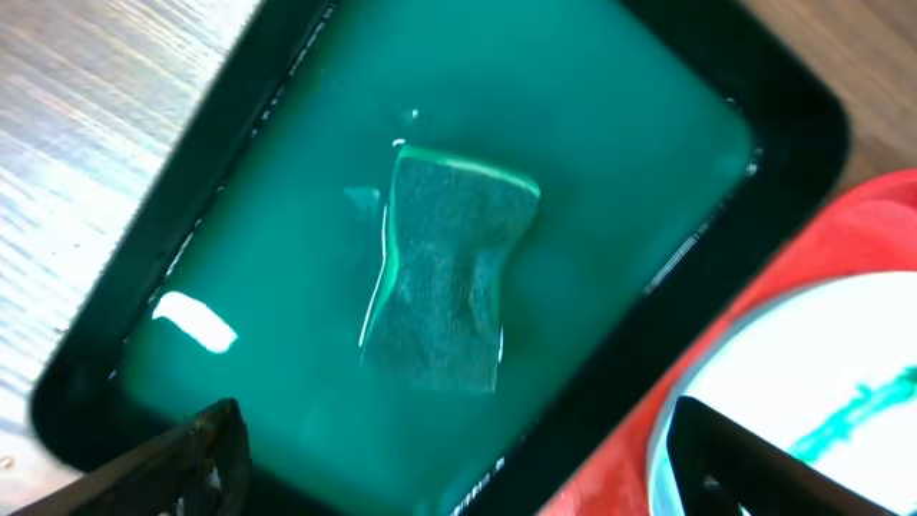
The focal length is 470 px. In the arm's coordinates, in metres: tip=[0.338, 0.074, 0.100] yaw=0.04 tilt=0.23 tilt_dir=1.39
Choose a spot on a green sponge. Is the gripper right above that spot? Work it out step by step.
Green sponge: pixel (447, 270)
Spot straight below the gripper: (447, 295)
Gap right in the image ≈ 0.000 m
Gap up in the image ≈ 0.010 m
Image right, in the arm's axes = (cos(yaw), sin(yaw)) = (cos(0.04), sin(0.04)) = (0.999, 0.040)
Image up, in the arm's axes = (-sin(yaw), cos(yaw)) = (-0.040, 0.999)
Move = gap right × image right + gap up × image up = 0.000 × (0.999, 0.040) + 0.010 × (-0.040, 0.999) = (0.000, 0.010) m
Target = tip + move = (0.338, 0.074) + (0.000, 0.010) = (0.338, 0.084) m
Distance to move = √(0.000² + 0.010²) = 0.010 m
Lined up (within 0.02 m)? 0.010 < 0.02, so yes
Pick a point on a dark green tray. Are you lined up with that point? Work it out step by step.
Dark green tray: pixel (287, 187)
Spot straight below the gripper: (447, 295)
Gap right in the image ≈ -0.064 m
Gap up in the image ≈ 0.040 m
Image right, in the arm's axes = (cos(yaw), sin(yaw)) = (cos(0.04), sin(0.04)) = (0.999, 0.040)
Image up, in the arm's axes = (-sin(yaw), cos(yaw)) = (-0.040, 0.999)
Move = gap right × image right + gap up × image up = -0.064 × (0.999, 0.040) + 0.040 × (-0.040, 0.999) = (-0.066, 0.037) m
Target = tip + move = (0.338, 0.074) + (-0.066, 0.037) = (0.272, 0.111) m
Distance to move = √((-0.066)² + 0.037²) = 0.076 m
Lined up (within 0.02 m)? 0.076 ≥ 0.02, so no
